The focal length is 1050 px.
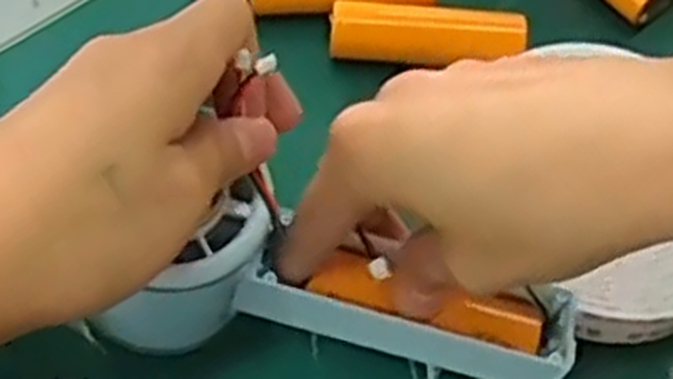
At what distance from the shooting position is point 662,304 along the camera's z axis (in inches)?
13.01

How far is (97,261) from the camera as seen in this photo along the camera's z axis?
23.0 centimetres

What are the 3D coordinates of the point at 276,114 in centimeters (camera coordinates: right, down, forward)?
(-1.9, -2.3, 32.3)

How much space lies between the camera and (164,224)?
9.44 inches

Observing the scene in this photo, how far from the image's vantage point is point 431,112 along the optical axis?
25.5cm

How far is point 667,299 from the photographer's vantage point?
1.081 ft

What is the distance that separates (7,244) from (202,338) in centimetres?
12.2

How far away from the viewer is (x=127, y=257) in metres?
0.235

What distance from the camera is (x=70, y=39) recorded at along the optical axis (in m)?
0.413

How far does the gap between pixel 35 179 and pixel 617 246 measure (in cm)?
12.9

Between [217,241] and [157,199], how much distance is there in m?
0.064

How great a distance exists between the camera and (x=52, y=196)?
0.736 ft

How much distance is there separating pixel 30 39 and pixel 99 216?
196mm

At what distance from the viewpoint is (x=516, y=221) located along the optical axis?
9.64 inches

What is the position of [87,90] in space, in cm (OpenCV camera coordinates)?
(-5.7, -2.2, 23.6)

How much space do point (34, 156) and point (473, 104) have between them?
0.102m

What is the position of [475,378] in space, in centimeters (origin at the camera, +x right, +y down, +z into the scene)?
(4.3, 5.8, 33.3)

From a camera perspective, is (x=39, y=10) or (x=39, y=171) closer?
(x=39, y=171)
